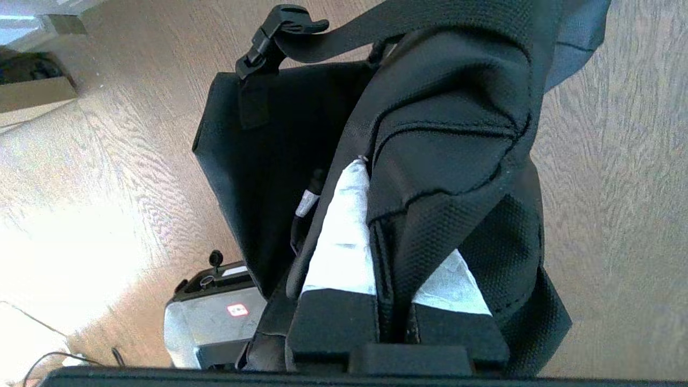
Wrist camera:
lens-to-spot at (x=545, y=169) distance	62.7 cm
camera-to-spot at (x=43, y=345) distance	119.9 cm
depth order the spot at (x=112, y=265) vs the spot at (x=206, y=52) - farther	the spot at (x=112, y=265)
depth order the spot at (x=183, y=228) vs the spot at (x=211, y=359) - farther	the spot at (x=183, y=228)
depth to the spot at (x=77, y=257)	91.6 cm
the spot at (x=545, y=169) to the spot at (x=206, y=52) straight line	63.5 cm
